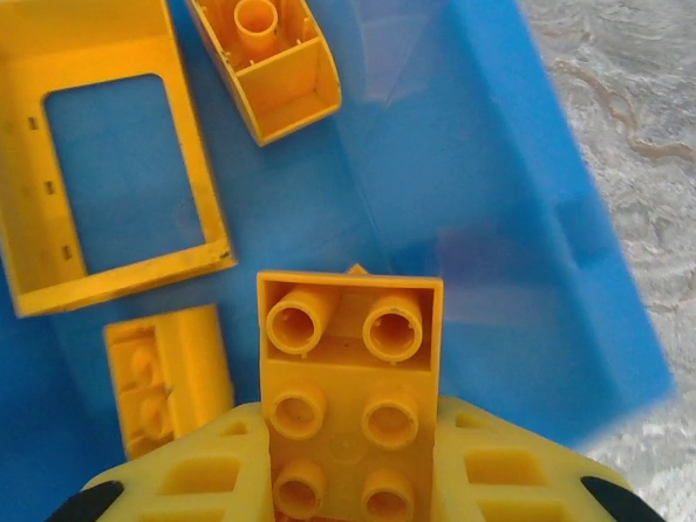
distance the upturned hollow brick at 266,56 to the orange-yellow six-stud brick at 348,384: 0.122m.
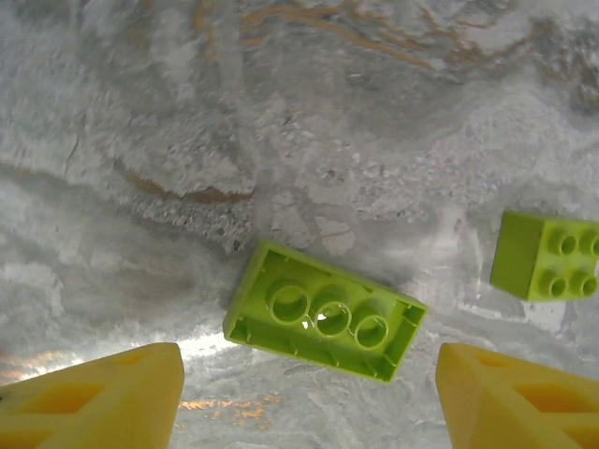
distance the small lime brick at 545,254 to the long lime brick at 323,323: 0.085m.
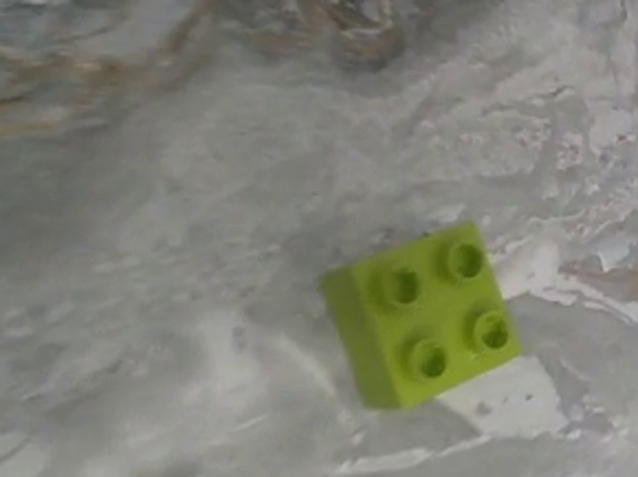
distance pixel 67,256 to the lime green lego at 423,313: 0.073m.
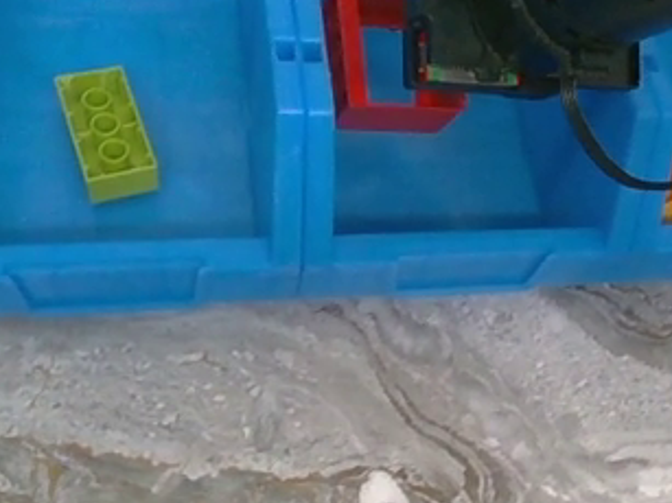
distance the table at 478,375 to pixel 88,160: 0.210m.
